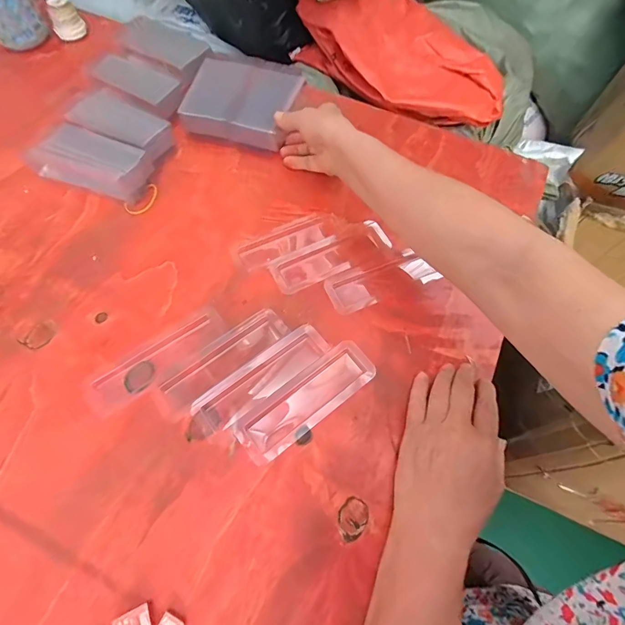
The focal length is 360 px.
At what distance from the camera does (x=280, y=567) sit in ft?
0.935

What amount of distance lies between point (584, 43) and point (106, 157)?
41.42 inches

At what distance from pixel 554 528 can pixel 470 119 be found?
0.706 meters

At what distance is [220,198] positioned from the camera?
444mm

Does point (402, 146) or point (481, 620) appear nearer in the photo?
point (481, 620)

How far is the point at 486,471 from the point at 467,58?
71.8 centimetres

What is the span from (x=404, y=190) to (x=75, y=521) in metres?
0.397

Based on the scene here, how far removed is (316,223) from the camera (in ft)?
1.412

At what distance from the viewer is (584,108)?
0.892m

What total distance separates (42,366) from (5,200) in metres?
0.232

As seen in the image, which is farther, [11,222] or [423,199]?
[11,222]

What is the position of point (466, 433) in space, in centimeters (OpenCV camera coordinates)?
(12.6, 9.9, 29.4)

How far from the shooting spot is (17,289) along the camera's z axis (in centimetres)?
37.8

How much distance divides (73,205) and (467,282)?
447 millimetres

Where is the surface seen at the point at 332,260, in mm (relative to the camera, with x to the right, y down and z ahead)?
(22, -58, 404)

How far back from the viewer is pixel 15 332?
360mm

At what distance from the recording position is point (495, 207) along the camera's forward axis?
0.282 meters

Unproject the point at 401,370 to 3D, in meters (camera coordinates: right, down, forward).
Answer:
(0.087, 0.057, 0.353)

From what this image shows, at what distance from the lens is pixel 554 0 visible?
80.0 centimetres

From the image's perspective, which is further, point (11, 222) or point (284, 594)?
point (11, 222)

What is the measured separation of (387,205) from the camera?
0.349 meters

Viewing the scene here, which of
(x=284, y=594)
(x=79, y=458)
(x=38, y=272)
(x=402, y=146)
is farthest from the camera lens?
(x=402, y=146)

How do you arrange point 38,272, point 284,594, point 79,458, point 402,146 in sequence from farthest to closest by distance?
point 402,146 > point 38,272 > point 79,458 > point 284,594
